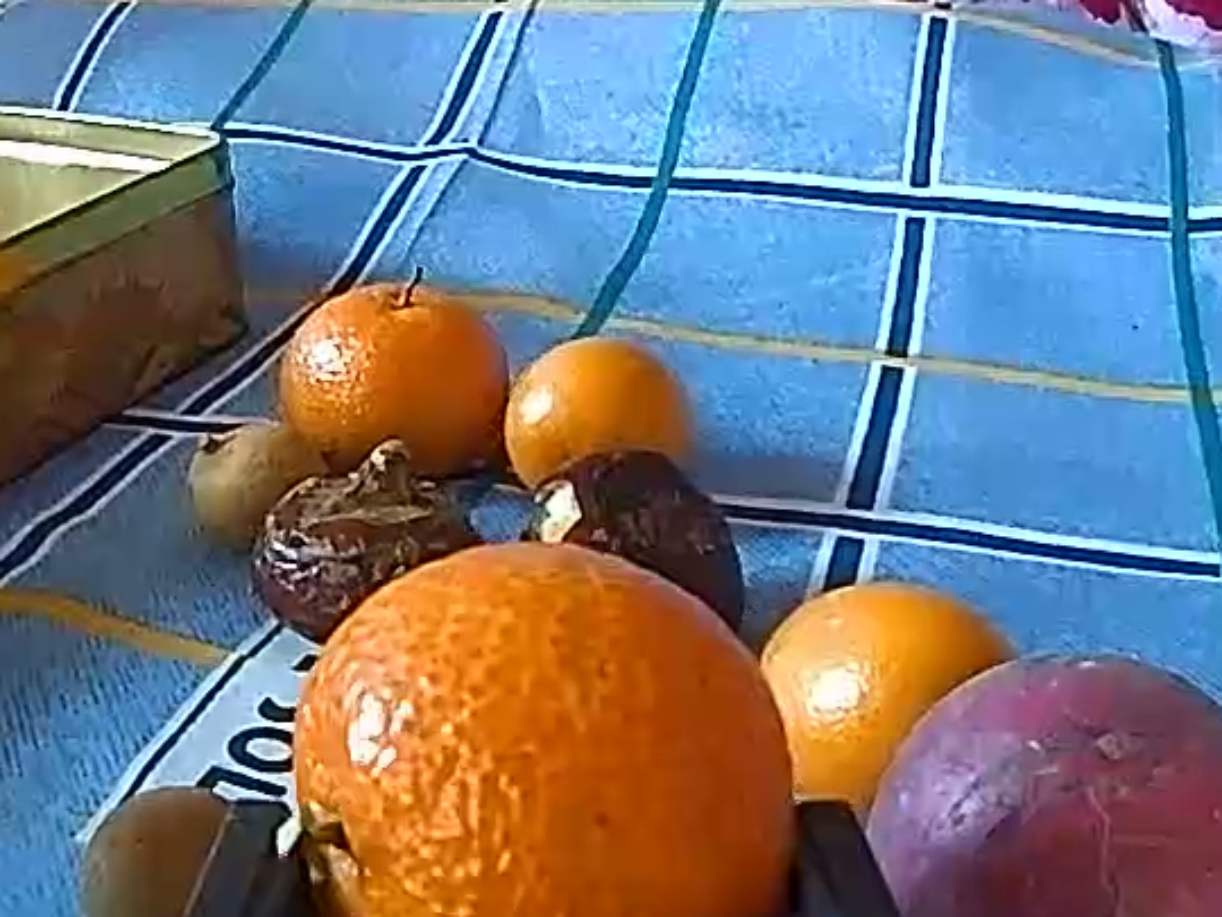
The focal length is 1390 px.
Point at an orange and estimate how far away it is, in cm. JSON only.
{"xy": [544, 775], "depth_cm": 9.9}
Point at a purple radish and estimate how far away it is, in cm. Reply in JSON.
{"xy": [1073, 825], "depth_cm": 13.7}
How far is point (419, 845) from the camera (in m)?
0.10
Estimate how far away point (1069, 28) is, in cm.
41.4
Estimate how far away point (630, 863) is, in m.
0.10
